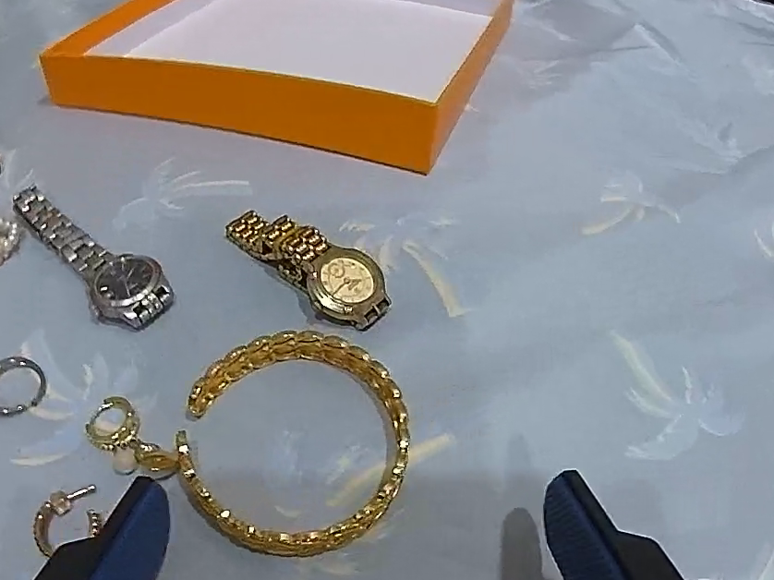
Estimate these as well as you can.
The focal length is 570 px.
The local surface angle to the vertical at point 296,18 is 88 degrees.
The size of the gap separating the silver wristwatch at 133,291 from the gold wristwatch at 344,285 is 26 millimetres.
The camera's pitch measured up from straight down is 44 degrees.
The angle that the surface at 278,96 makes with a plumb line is 0 degrees.
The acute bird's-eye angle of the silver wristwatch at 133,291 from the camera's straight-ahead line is 60 degrees.
